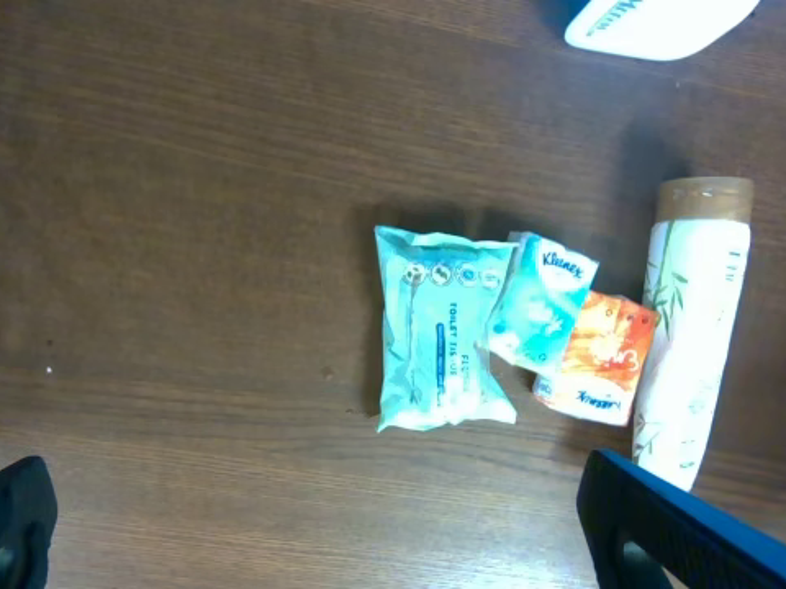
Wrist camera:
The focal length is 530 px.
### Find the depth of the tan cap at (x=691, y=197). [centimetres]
around 31 centimetres

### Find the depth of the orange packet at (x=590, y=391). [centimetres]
around 32 centimetres

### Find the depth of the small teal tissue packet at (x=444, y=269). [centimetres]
around 30 centimetres

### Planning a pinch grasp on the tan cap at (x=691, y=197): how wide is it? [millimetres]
around 25 millimetres

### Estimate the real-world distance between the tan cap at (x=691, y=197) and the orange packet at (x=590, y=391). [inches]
around 5 inches

